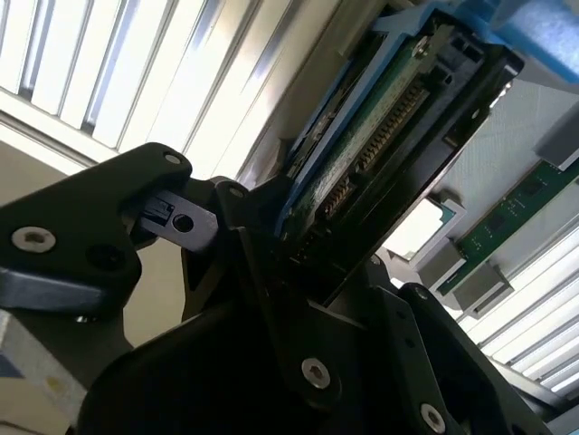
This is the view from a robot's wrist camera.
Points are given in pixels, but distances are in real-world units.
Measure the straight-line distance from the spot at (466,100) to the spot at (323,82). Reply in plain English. Roughly 0.138 meters.
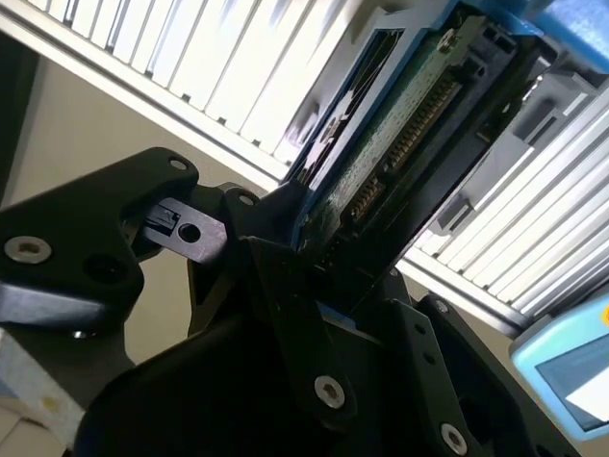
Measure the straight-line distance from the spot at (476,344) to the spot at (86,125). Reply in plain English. Roughly 1.433 meters.
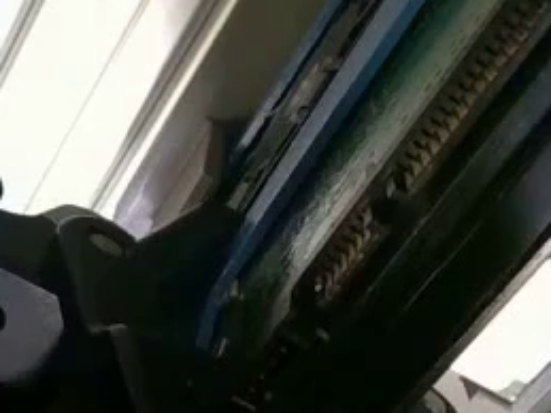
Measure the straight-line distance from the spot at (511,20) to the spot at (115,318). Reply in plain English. Roughly 0.058 meters.
